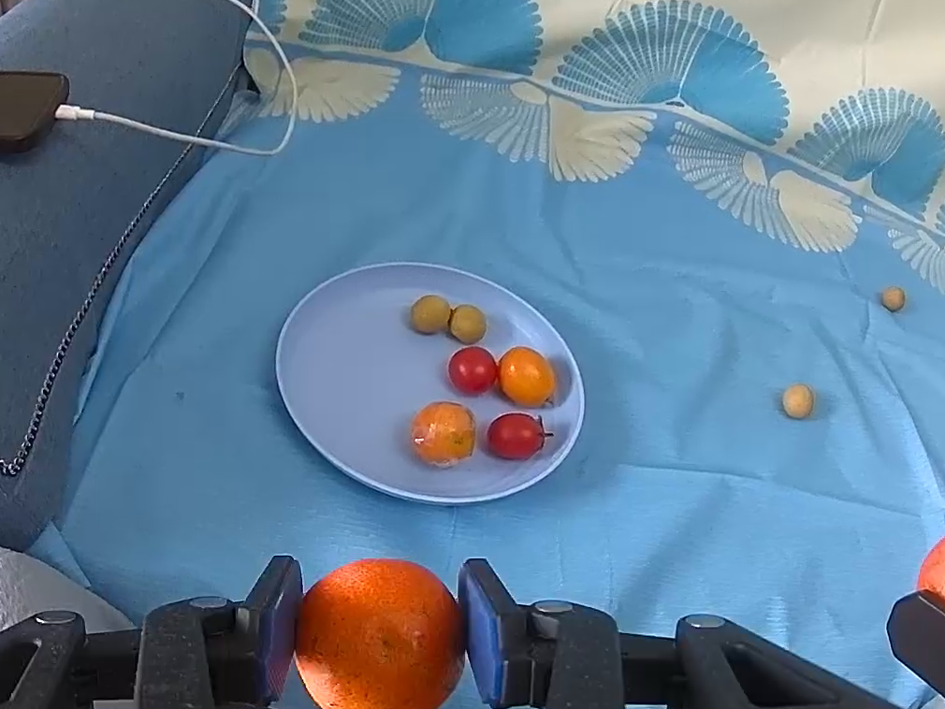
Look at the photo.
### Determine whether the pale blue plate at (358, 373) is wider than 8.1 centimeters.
Yes

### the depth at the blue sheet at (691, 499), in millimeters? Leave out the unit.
423

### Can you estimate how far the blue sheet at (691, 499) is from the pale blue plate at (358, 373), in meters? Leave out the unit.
0.235

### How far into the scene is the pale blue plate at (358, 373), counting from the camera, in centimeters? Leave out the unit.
45.1

